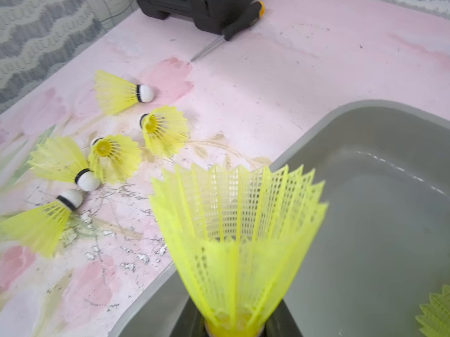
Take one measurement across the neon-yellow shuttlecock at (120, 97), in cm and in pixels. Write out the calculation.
Real size: about 5.3 cm
Edges: (115, 113), (126, 80)
Size in pixels = sqrt((126 - 115)^2 + (113 - 80)^2) = 35 px
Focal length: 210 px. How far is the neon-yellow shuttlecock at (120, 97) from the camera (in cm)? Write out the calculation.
Distance = focal length * real size / size in pixels = 210 * 5.3 / 35 = 31.8 cm
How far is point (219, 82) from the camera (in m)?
0.341
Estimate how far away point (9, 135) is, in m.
0.392
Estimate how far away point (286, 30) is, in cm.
36.2
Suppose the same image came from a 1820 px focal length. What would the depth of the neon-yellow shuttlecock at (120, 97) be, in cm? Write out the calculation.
Distance = focal length * real size / size in pixels = 1820 * 5.3 / 35 = 275.6 cm
